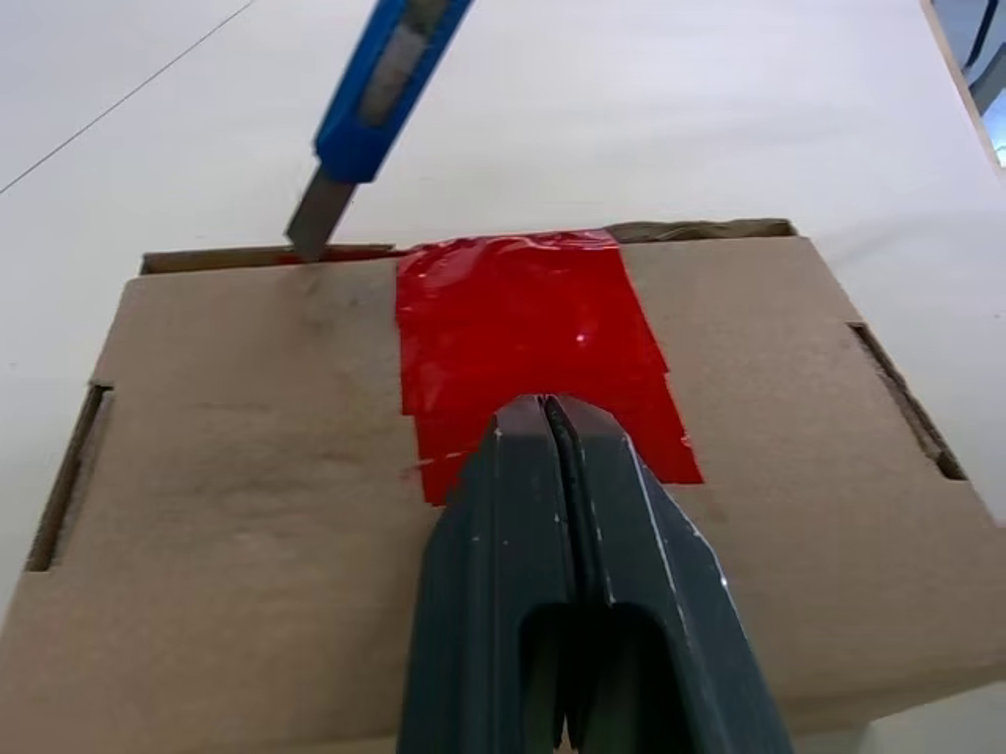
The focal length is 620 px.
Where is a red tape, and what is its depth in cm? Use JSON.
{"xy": [505, 318], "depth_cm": 11.7}
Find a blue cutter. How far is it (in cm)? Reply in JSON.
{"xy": [406, 35], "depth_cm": 10.6}
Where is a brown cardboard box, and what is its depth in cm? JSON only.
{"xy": [217, 588], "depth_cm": 8.7}
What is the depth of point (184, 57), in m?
0.339
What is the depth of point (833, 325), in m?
0.120
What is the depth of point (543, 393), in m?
0.107
